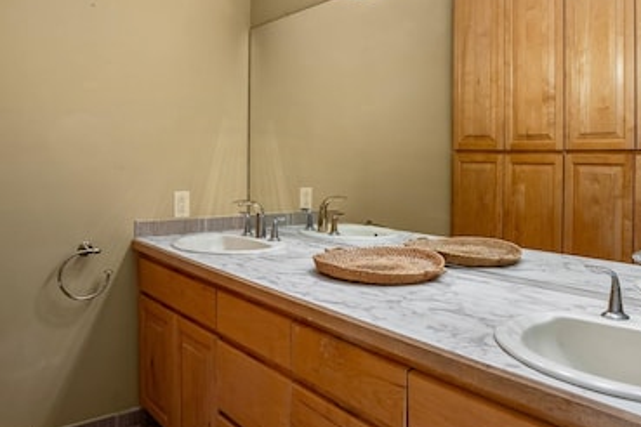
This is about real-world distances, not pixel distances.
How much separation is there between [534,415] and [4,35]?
2234 mm

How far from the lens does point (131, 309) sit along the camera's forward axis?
98.4 inches

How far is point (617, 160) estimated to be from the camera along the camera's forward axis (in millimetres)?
1351

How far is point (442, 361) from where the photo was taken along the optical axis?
102 centimetres

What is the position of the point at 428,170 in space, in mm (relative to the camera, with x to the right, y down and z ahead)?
(369, -149, 1843)

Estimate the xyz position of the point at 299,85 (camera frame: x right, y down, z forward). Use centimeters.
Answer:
(-10, -60, 252)

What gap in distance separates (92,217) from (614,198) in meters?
1.98

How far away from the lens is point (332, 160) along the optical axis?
233 cm

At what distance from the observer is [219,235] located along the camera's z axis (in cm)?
253

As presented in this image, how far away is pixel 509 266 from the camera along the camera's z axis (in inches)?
62.5

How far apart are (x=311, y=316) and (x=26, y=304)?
146 centimetres

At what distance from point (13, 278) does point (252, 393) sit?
3.91 feet

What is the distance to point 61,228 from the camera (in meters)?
2.30

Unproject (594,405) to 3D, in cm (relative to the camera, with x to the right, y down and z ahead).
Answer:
(39, 27, 80)

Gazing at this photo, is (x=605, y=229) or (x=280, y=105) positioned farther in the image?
(x=280, y=105)

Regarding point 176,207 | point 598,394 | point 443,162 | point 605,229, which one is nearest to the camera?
point 598,394

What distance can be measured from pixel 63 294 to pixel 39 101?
0.80 meters

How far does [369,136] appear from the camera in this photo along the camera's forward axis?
2108 millimetres

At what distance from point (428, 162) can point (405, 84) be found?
0.30 m

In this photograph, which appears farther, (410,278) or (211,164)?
(211,164)

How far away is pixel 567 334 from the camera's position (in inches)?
46.1

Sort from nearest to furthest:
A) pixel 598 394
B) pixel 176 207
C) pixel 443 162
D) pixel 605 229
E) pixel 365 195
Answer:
pixel 598 394
pixel 605 229
pixel 443 162
pixel 365 195
pixel 176 207

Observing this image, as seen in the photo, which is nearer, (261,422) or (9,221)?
(261,422)
